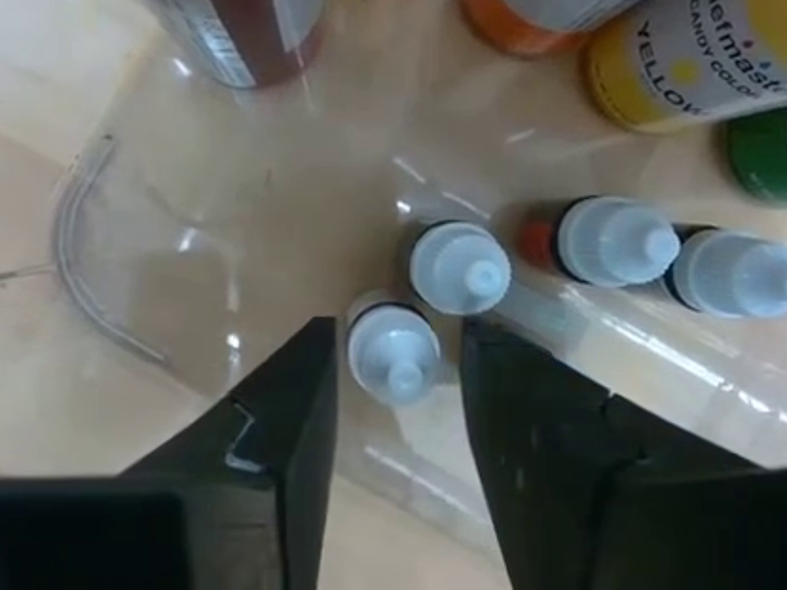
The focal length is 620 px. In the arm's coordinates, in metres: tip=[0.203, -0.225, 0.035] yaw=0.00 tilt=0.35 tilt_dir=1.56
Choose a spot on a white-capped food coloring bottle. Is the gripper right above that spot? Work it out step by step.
White-capped food coloring bottle: pixel (391, 350)
Spot straight below the gripper: (410, 352)
Error right in the image ≈ -0.004 m
Error up in the image ≈ 0.001 m
Image right, in the arm's axes = (cos(yaw), sin(yaw)) = (cos(0.00), sin(0.00)) = (1.000, 0.000)
Image up, in the arm's axes = (-sin(yaw), cos(yaw)) = (0.000, 1.000)
Move = error right · image right + error up · image up = -0.004 · (1.000, 0.000) + 0.001 · (0.000, 1.000) = (-0.004, 0.001) m
Goal = tip + move = (0.203, -0.225) + (-0.004, 0.001) = (0.199, -0.224) m
Distance to move = √((-0.004)² + 0.001²) = 0.004 m
Lined up (within 0.02 m)? 0.004 < 0.02, so yes
